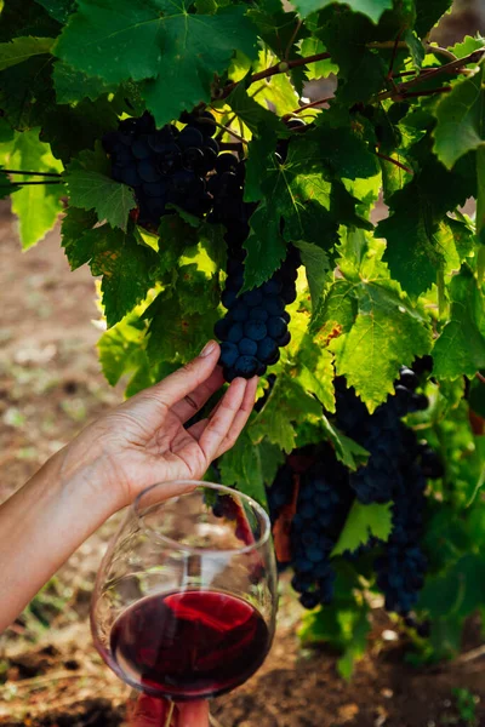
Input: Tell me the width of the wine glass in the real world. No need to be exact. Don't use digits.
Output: ten centimetres
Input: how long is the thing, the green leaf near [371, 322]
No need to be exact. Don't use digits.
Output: eleven centimetres
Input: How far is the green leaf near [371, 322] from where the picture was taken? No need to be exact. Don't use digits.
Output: eighty-two centimetres
